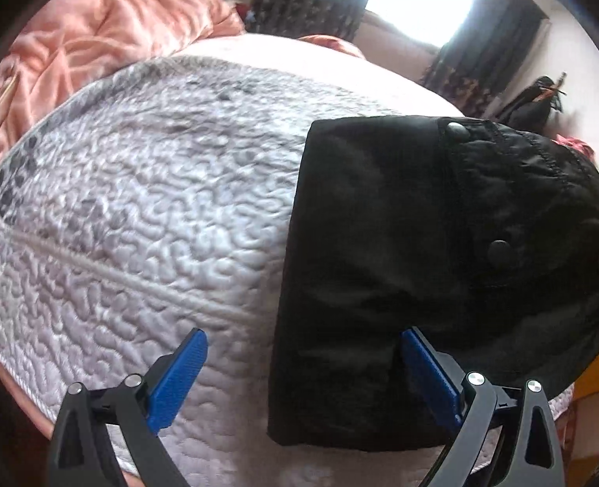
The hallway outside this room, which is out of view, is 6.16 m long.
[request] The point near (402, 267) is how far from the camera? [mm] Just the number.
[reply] 115
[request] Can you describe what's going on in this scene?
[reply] A gripper with blue-padded fingers is reaching over a bed with a pale, textured quilted cover. A dark garment with snap buttons lies on the bed, and pinkish fabric is bunched up behind. Bright light comes through a window between dark curtains in the background.
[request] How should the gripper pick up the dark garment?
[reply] Pinch a fabric edge and lift gently.
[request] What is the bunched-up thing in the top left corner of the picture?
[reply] It's a crumpled piece of shiny pinkish-orange fabric.
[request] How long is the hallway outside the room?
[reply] The hallway is 6.16 m long.
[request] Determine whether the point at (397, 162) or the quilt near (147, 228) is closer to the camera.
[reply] point at (397, 162)
